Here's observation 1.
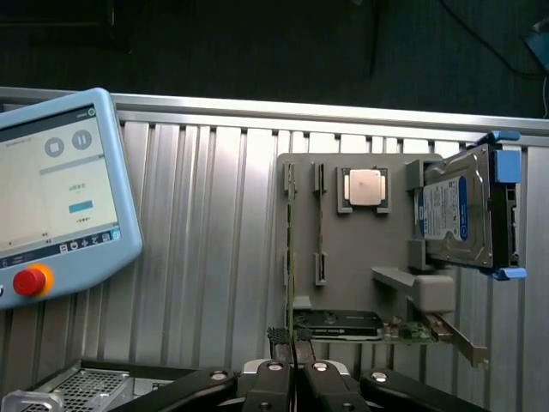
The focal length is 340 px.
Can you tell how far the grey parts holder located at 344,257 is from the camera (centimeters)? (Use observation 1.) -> 41.2 cm
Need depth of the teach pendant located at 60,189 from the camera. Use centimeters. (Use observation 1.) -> 39.3 cm
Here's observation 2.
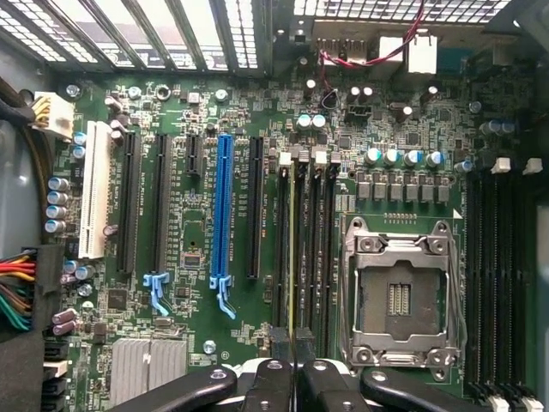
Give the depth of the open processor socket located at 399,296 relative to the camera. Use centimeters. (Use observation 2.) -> 21.8 cm
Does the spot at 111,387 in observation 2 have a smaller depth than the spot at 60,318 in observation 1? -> yes
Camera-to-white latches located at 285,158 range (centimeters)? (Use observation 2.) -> 20.5 cm
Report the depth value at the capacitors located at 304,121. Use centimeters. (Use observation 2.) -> 21.8 cm
